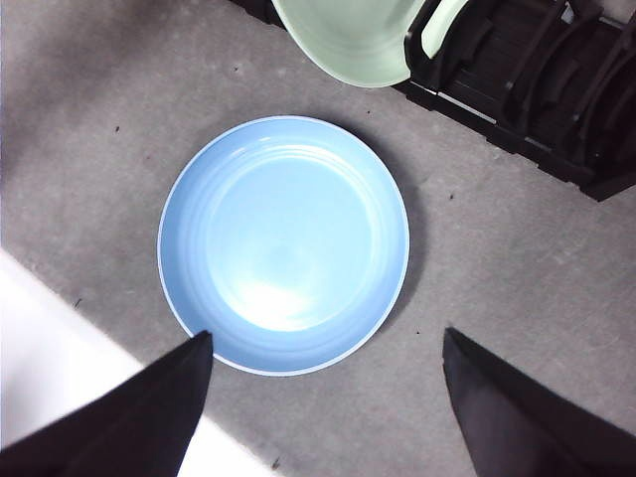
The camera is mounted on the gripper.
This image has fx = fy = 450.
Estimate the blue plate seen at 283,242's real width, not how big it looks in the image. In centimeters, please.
~19.7 centimeters
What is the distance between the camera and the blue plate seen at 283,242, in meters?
~0.364 meters
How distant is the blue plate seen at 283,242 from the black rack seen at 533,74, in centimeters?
~22.1 centimeters
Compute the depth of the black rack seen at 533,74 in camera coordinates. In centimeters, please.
~31.7 centimeters
